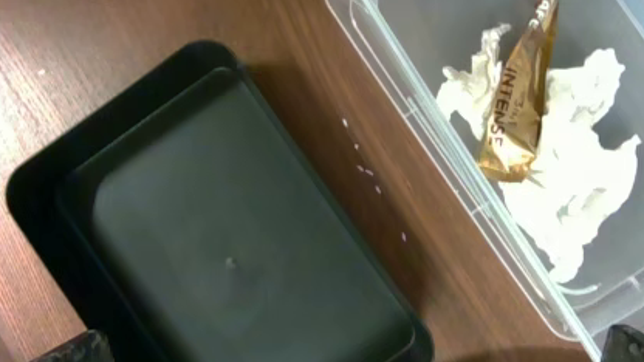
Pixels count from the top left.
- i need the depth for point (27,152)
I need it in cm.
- 39.6 cm
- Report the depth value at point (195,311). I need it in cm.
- 37.8 cm
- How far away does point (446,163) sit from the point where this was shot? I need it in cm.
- 36.0 cm
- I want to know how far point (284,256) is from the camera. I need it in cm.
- 37.1 cm
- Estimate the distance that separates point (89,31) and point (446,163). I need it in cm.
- 28.6 cm
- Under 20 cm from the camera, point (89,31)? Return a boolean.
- false
